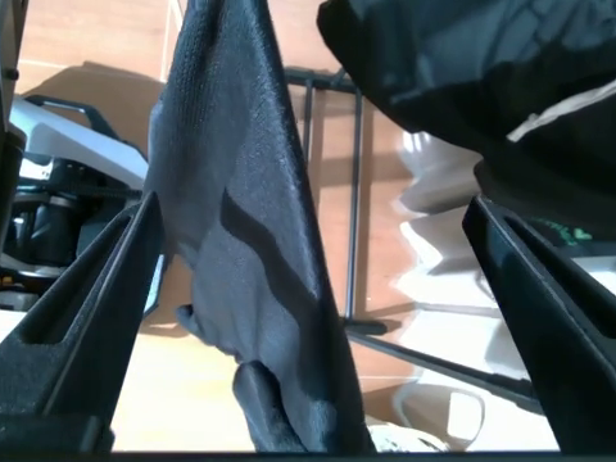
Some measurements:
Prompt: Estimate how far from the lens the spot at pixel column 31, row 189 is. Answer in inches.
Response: That's 33.9 inches.

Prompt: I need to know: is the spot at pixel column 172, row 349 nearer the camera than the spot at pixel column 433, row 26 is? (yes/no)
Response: no

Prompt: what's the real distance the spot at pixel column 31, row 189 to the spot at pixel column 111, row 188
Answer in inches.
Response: Best guess: 7.0 inches.

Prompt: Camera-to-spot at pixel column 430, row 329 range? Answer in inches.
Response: The depth is 46.3 inches.

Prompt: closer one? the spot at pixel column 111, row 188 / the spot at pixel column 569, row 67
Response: The spot at pixel column 569, row 67 sits closer.

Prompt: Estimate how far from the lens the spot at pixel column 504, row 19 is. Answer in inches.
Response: Approximately 16.6 inches.

